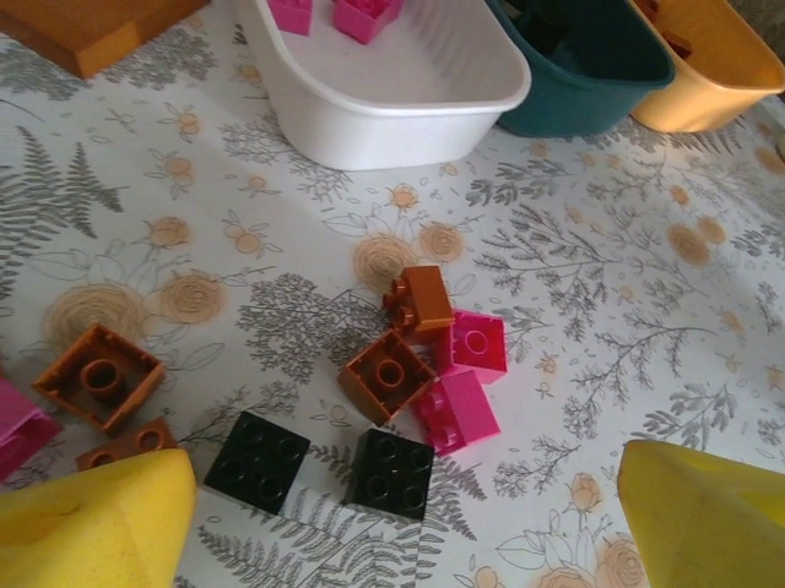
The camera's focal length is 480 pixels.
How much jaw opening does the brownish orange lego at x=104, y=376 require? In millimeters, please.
35 millimeters.

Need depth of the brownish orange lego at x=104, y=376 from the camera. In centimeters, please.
19.0 centimeters.

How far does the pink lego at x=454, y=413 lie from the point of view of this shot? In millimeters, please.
211 millimeters.

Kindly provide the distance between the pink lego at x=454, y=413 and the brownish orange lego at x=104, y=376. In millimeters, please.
145 millimeters.

